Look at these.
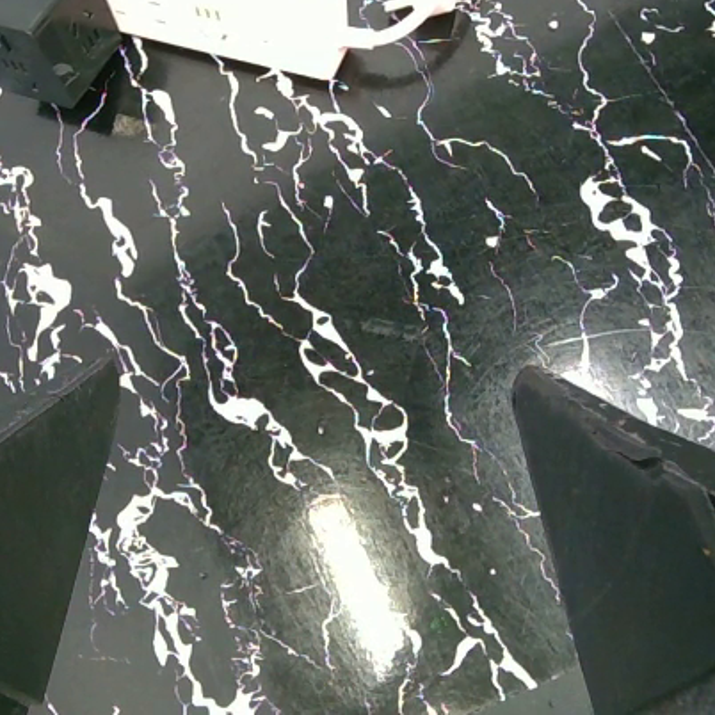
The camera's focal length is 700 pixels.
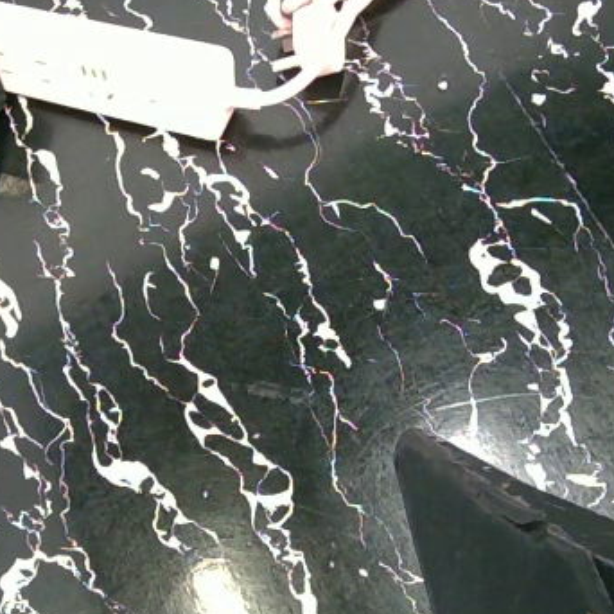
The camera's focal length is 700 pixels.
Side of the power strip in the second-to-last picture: left.
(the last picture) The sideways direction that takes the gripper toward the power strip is left.
